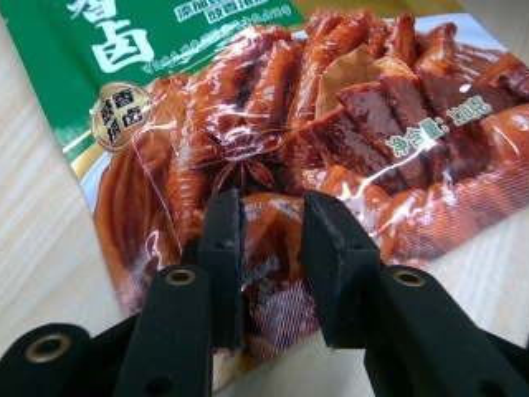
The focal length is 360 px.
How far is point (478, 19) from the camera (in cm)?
15.6
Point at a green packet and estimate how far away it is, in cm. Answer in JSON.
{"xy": [361, 101], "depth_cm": 12.5}
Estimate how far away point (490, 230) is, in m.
0.12
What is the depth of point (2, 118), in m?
0.14
